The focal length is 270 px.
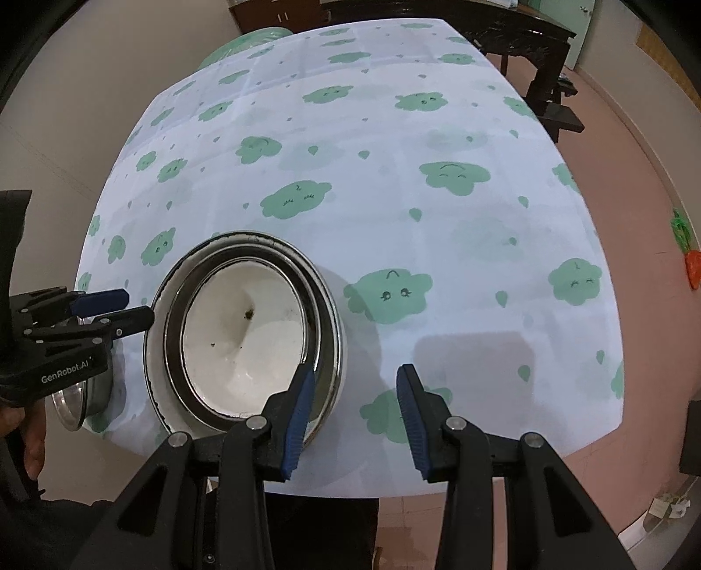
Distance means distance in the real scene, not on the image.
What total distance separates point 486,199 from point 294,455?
0.807ft

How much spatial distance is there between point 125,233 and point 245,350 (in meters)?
0.32

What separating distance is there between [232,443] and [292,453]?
0.02m

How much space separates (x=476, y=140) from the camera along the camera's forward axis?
0.756 ft

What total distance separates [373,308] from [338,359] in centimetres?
7.5

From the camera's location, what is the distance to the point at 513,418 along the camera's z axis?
169 mm

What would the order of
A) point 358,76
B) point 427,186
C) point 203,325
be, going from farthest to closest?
point 358,76 → point 427,186 → point 203,325

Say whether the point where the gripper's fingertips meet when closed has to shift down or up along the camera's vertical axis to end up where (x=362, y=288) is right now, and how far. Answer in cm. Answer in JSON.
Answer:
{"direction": "up", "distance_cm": 4.7}

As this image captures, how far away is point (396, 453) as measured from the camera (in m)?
0.18

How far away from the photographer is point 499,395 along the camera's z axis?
17.6 cm

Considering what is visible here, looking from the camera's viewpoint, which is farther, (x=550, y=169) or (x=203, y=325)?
(x=550, y=169)

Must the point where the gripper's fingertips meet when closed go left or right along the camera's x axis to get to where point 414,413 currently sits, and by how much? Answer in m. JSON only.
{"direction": "right", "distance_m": 0.021}

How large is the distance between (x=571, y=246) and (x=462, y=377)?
0.17 m

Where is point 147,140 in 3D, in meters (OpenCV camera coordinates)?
(-0.414, -0.325, 0.350)

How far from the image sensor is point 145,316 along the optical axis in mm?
155

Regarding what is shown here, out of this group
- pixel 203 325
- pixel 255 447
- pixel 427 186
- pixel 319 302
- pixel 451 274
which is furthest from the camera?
pixel 427 186

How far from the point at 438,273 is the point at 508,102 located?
27.9cm

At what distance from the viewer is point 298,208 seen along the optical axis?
242 mm

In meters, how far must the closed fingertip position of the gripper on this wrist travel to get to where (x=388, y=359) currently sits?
0.07

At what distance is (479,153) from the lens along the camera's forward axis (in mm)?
226

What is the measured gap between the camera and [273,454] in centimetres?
6.5

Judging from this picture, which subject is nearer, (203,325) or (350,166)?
(203,325)

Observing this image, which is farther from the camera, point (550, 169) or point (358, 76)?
point (358, 76)

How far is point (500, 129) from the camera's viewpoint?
23.0cm

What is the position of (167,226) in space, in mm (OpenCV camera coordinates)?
(-234, -95, 272)

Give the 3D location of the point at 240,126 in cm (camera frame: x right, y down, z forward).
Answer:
(-15.6, -24.3, 29.3)

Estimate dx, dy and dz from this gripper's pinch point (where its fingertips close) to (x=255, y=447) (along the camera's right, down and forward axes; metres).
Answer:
(-0.029, 0.006, -0.063)
